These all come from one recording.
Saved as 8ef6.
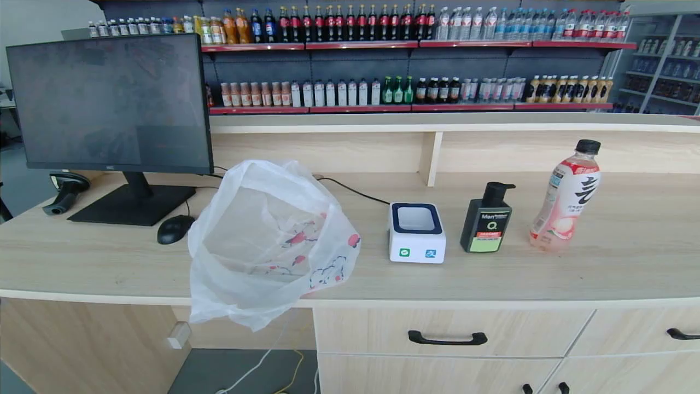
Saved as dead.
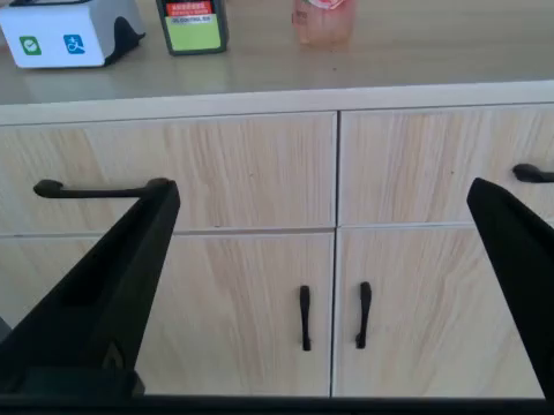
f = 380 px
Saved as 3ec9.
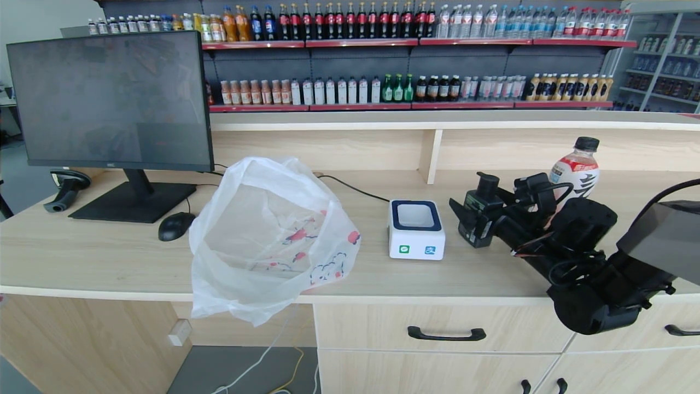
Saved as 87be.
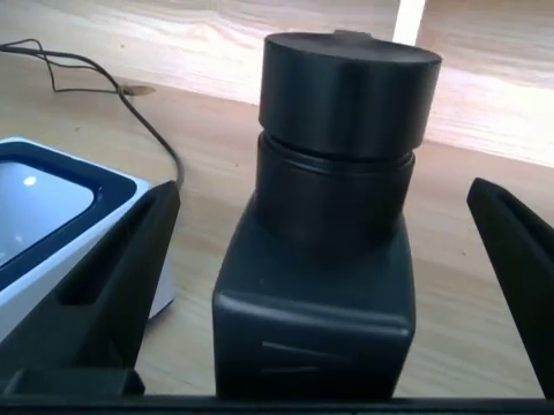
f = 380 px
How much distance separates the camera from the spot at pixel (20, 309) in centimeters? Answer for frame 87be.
That's 12 cm.
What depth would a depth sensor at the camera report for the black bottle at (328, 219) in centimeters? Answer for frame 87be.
About 7 cm from the camera.
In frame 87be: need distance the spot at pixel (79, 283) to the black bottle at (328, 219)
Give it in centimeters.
Straight line: 6 cm.
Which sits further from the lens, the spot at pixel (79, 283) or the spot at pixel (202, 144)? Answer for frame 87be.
The farther one is the spot at pixel (202, 144).
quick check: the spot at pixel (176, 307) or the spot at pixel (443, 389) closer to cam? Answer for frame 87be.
It looks like the spot at pixel (443, 389) is nearer.
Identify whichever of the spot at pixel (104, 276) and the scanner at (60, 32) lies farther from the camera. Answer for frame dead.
I think the scanner at (60, 32).
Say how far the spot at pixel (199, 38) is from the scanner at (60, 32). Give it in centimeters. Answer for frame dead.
The distance is about 13 cm.
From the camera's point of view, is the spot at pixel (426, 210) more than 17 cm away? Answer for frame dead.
Yes
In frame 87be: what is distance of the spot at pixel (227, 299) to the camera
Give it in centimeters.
6 cm.
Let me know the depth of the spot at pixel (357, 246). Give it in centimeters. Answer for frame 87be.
Close to 7 cm.
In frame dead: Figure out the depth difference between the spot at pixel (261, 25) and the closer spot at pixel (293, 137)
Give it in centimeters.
The spot at pixel (261, 25) is 14 cm farther back.
